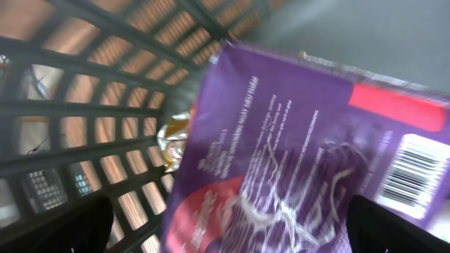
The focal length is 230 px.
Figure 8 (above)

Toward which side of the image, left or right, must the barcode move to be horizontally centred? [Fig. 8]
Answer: left
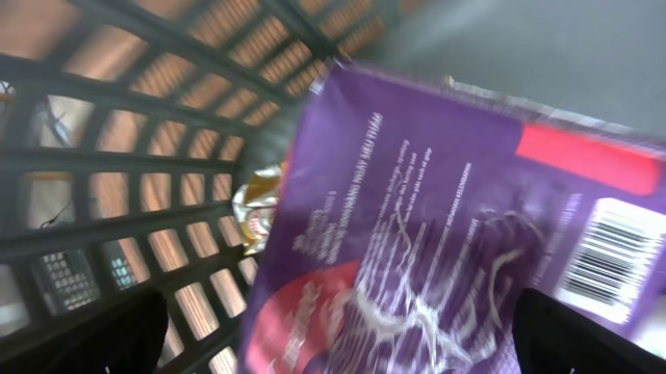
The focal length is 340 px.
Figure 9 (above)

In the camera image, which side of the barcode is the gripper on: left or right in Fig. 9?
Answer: left
